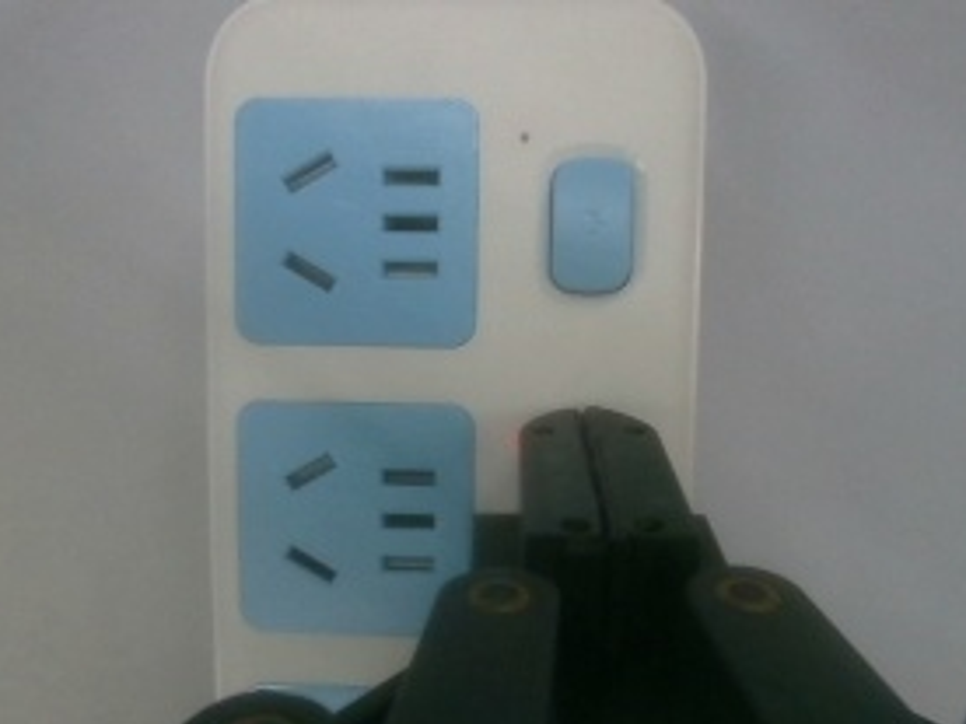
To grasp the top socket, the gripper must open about 34 mm.
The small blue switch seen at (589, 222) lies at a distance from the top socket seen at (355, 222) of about 32 mm.
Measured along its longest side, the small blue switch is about 18 mm.
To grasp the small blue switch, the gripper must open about 11 mm.
